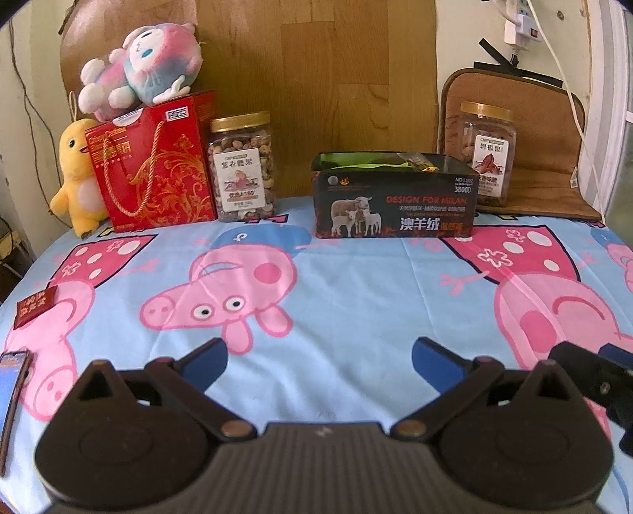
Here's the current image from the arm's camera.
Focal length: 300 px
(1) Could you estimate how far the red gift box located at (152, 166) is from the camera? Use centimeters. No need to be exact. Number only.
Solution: 35
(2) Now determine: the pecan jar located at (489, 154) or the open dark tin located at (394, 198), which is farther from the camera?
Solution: pecan jar
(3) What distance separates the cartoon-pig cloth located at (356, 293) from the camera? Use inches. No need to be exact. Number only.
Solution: 10
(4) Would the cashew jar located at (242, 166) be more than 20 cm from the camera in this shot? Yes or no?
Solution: Yes
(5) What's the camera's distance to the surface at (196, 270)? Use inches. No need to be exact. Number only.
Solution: 12
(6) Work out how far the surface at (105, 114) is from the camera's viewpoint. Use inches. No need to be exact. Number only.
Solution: 12
